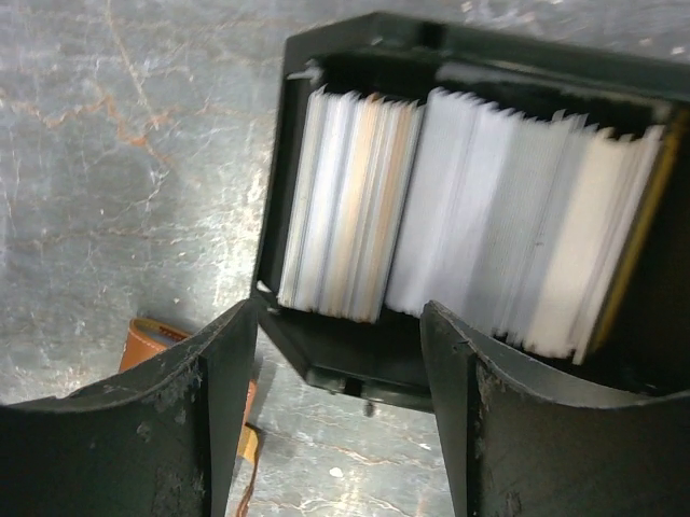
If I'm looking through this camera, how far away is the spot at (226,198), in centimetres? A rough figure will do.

22 cm from the camera.

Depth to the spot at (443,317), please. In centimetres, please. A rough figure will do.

It's roughly 12 cm from the lens.

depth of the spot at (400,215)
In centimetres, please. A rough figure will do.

16 cm or so.

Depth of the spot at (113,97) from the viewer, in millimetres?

The depth is 214 mm.

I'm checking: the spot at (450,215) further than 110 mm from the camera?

yes

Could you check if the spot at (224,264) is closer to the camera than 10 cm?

no

